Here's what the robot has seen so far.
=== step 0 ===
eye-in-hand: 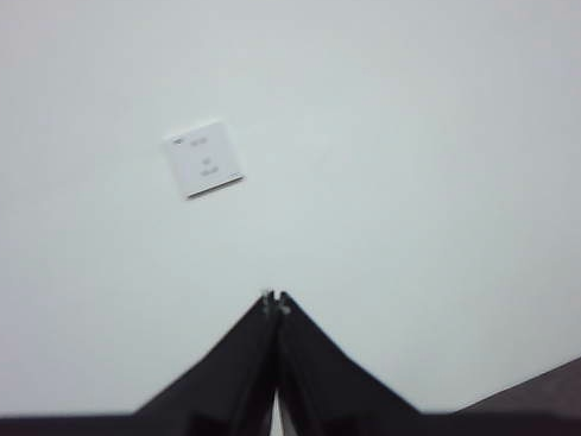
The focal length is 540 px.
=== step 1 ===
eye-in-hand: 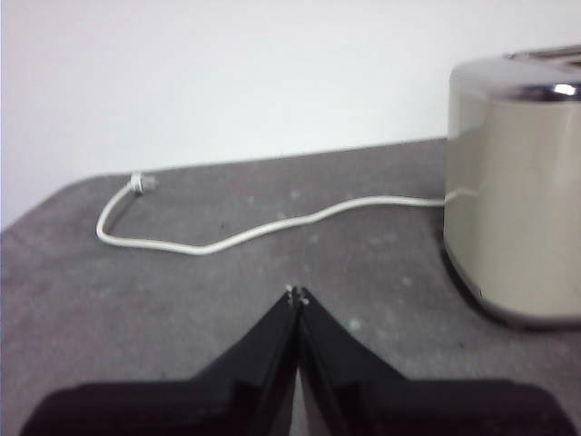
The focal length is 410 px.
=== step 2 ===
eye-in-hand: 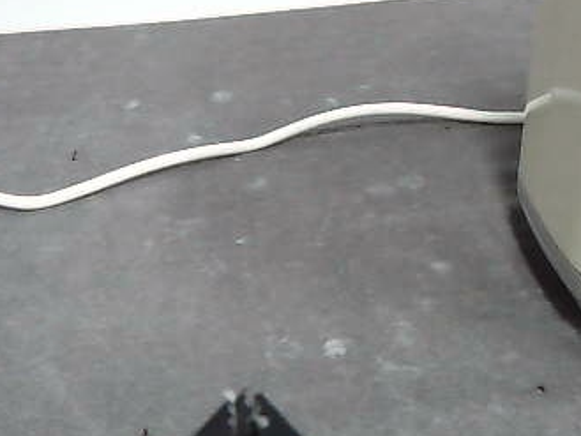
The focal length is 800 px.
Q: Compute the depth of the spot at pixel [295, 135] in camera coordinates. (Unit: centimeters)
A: approximately 51.4 cm
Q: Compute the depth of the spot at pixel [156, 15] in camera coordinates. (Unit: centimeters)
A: approximately 76.0 cm
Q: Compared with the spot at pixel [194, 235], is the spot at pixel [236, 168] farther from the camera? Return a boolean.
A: true
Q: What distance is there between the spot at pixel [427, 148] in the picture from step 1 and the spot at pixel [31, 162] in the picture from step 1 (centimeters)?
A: approximately 73.0 cm
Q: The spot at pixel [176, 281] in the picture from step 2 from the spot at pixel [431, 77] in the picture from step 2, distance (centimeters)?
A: approximately 29.3 cm
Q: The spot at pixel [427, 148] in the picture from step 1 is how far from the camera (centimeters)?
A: approximately 72.1 cm
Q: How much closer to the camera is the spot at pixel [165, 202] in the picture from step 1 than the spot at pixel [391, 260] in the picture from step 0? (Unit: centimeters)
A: 22.0 cm
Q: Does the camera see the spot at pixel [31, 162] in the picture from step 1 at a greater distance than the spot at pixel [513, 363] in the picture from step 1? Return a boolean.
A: true
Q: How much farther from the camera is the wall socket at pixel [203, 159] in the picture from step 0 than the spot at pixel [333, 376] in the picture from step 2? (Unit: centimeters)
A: 49.5 cm
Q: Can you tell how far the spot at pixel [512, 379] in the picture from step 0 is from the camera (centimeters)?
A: approximately 88.4 cm
